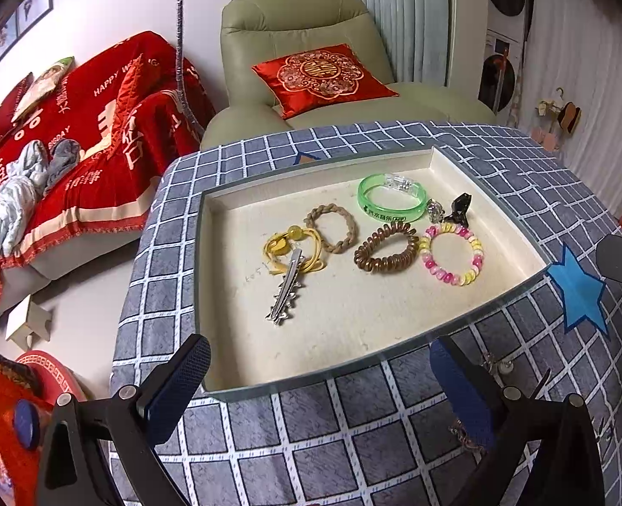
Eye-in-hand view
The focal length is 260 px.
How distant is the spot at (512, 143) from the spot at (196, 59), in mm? ~1522 millimetres
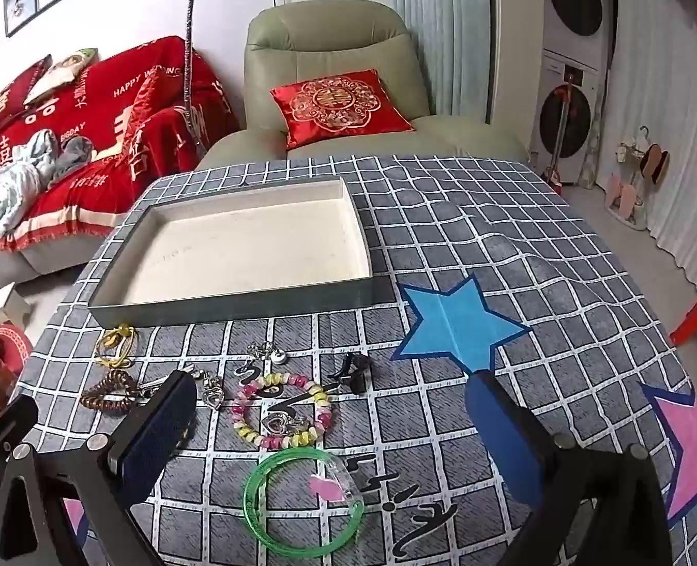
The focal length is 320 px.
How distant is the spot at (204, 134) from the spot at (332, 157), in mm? ~861 millimetres
